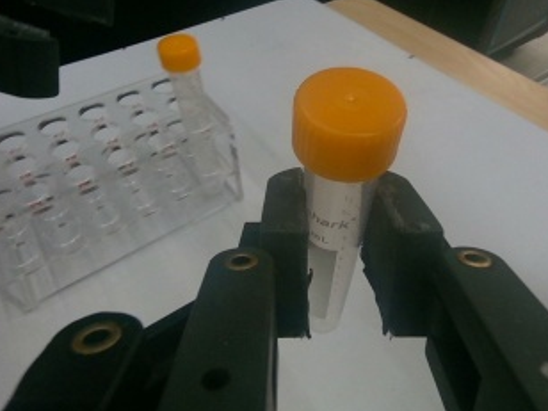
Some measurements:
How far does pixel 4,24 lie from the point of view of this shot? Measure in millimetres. ~137 mm
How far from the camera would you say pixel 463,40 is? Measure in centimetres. ~136.0 cm
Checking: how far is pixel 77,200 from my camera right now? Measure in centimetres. ~21.8 cm
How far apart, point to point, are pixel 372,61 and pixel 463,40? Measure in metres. ~1.208 m
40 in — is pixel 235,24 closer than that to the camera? yes
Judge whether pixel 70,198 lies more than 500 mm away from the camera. no
